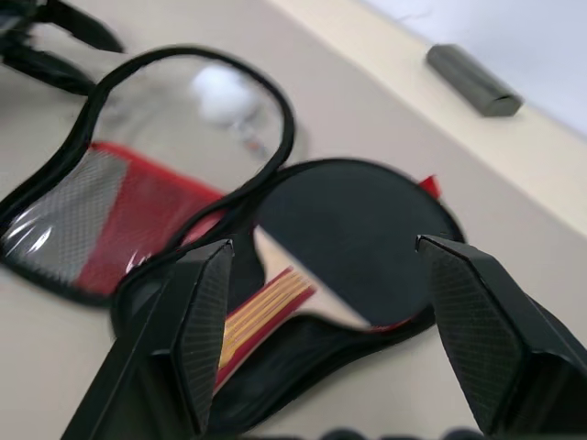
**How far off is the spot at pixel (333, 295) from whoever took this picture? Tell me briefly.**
24.2 centimetres from the camera.

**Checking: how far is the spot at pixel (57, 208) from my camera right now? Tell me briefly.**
Approximately 25.3 centimetres.

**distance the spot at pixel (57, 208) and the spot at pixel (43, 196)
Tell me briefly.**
About 1.4 centimetres.

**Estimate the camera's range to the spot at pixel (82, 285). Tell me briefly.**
It's about 22.2 centimetres away.

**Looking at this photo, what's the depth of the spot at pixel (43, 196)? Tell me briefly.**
Somewhere near 25.4 centimetres.

